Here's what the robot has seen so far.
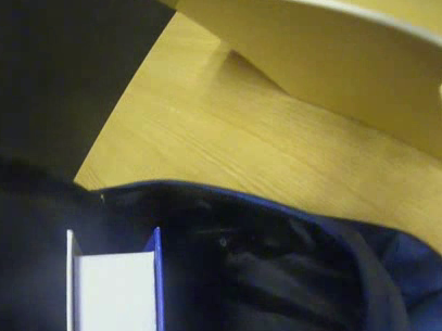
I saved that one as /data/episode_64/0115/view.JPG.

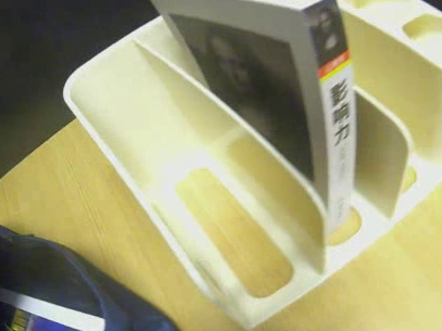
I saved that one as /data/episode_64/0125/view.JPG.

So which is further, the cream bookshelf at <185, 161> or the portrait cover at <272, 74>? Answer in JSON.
{"answer": "cream bookshelf"}
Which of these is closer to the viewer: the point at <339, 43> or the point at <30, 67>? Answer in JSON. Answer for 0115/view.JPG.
{"answer": "point at <339, 43>"}
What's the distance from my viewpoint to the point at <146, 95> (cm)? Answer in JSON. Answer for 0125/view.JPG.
{"answer_cm": 32.5}
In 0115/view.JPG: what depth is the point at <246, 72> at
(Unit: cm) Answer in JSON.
{"answer_cm": 36.0}
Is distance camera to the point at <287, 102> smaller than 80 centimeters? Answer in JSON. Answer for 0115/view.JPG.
{"answer": true}
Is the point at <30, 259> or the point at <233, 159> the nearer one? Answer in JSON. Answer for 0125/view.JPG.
{"answer": "point at <30, 259>"}
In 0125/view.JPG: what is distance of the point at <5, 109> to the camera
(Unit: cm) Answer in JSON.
{"answer_cm": 45.4}
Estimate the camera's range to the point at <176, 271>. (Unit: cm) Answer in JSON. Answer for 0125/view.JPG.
{"answer_cm": 33.8}
